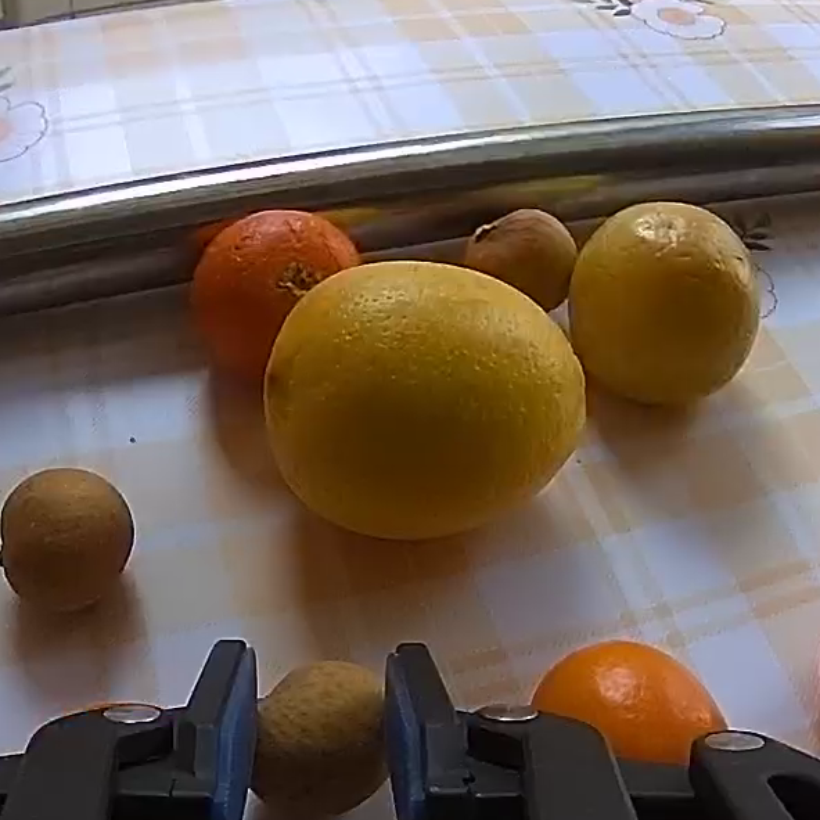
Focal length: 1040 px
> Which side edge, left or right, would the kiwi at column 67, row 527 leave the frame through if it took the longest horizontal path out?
right
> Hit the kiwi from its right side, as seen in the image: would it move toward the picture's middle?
no
